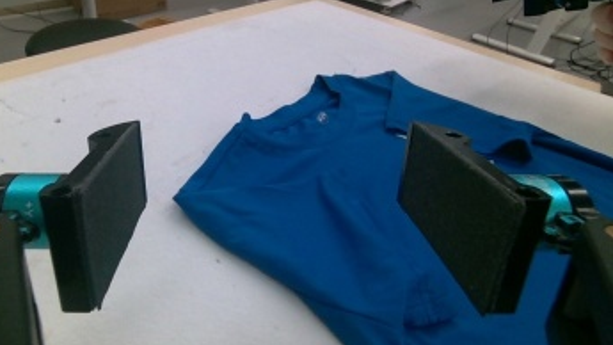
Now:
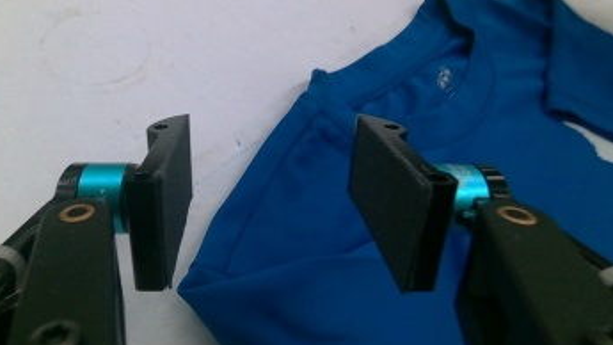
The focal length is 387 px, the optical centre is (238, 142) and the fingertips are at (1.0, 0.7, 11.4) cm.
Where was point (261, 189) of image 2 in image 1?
[214, 166]
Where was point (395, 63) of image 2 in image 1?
[294, 112]
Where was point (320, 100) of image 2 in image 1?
[245, 125]
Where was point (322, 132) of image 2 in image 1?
[246, 140]
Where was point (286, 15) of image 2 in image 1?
[231, 95]
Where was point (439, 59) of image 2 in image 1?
[322, 109]
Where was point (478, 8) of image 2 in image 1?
[345, 83]
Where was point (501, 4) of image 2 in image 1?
[362, 80]
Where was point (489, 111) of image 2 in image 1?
[349, 131]
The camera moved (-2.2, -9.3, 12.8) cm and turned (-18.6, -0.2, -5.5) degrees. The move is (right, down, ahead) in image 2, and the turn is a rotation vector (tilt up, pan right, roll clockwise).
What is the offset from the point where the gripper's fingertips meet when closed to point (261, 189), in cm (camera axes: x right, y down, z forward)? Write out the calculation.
In image 1: (214, 166)
Lens distortion: small
With the camera's turn undone = (214, 166) rotated by (18.6, 0.2, 5.5) degrees = (219, 36)
Parallax in y = 36 - 189 = -153 px
Pixels from centre = 36 - 142 = -106 px
Depth = (focal length × move down - pixels from centre × move ahead) / parallax = (387 × (-9.3) - (-106) × 12.8) / (-153) = (-3599.1 - (-1356.8)) / (-153) = -2242.3 / (-153) = 14.7 cm
Right of the camera = (x - centre x) × depth / focal length = (261 - 238) × 14.7 / 387 = 0.9 cm
Down from the camera = (y - centre y) × depth / focal length = (189 - 142) × 14.7 / 387 = 1.8 cm
From the fingertips = (right, down, depth) - fingertips = (0.9, 1.8, 14.7) - (1.0, 0.7, 11.4) = (-0.1, 1.1, 3.3) cm
Is that point where the fingertips would close? no
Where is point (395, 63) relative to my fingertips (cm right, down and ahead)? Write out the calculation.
In image 1: (294, 112)
Lens distortion: small
With the camera's turn undone = (294, 112) rotated by (18.6, 0.2, 5.5) degrees = (309, -16)
Parallax in x = 309 - 395 = -86 px
Pixels from centre = 309 - 238 = 71 px
Depth = (focal length × move right - pixels from centre × move ahead) / parallax = (387 × (-2.2) - 71 × 12.8) / (-86) = (-851.4 - 908.8) / (-86) = -1760.2 / (-86) = 20.5 cm
Right of the camera = (x - centre x) × depth / focal length = (395 - 238) × 20.5 / 387 = 8.3 cm
Down from the camera = (y - centre y) × depth / focal length = (63 - 142) × 20.5 / 387 = -4.2 cm
From the fingertips = (right, down, depth) - fingertips = (8.3, -4.2, 20.5) - (1.0, 0.7, 11.4) = (7.3, -4.9, 9.1) cm
Is that point where the fingertips would close? no
